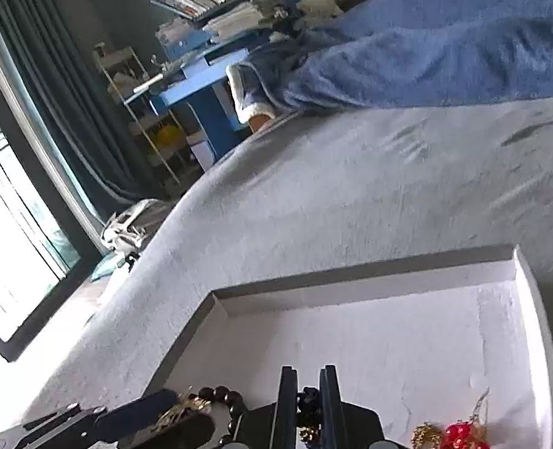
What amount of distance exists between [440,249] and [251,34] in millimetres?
1170

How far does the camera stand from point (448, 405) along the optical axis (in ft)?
0.636

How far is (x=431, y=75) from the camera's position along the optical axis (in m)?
0.787

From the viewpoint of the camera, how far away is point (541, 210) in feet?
1.029

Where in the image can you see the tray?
(537, 316)

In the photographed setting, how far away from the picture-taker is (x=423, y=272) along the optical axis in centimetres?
27.8

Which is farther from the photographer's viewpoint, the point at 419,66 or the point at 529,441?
the point at 419,66

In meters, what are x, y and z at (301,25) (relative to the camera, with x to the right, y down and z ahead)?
(0.091, -0.884, 1.503)

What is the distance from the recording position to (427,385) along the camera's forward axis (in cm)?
21.4

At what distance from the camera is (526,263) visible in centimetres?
21.8

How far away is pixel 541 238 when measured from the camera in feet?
0.925

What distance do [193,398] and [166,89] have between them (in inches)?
64.60

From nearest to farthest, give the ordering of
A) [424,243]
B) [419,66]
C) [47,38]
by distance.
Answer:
1. [424,243]
2. [419,66]
3. [47,38]

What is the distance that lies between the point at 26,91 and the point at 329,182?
6.008 feet

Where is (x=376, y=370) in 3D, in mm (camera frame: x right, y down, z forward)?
(70, 101, 245)

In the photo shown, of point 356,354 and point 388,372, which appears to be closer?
point 388,372

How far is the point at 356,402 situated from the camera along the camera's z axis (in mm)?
229

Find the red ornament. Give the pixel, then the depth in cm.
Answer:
(460, 448), 15.5 cm

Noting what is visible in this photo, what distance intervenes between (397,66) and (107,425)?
92.1 centimetres
